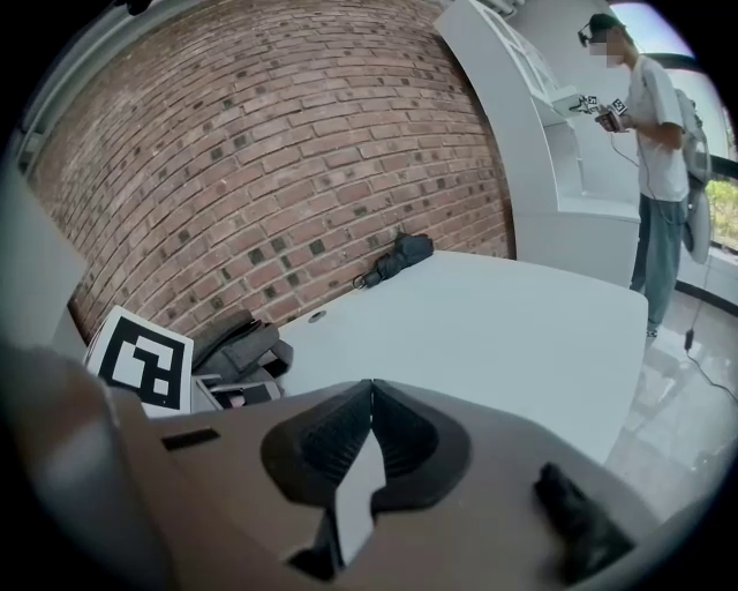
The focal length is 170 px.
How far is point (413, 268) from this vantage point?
545mm

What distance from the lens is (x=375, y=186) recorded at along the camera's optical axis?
527 mm

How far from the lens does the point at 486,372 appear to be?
187mm

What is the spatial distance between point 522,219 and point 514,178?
0.210 meters

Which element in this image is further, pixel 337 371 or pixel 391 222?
pixel 391 222

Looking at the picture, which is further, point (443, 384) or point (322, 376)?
point (322, 376)

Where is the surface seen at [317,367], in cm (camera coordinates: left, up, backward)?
(10.4, -13.6, -31.2)

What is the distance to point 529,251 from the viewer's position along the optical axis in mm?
723

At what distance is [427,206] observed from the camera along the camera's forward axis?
0.611 meters

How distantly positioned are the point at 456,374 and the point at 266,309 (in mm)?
553

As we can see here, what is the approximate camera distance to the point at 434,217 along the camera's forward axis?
2.082 ft

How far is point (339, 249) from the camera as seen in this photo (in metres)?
0.548

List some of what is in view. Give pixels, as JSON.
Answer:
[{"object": "person", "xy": [653, 139]}]

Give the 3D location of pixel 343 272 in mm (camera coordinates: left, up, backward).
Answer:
(97, 78, -574)

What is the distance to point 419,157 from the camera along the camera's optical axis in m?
0.544

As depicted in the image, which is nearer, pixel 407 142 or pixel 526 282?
pixel 526 282

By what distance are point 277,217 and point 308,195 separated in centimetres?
11.4

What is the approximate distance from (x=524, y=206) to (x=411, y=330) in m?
0.899
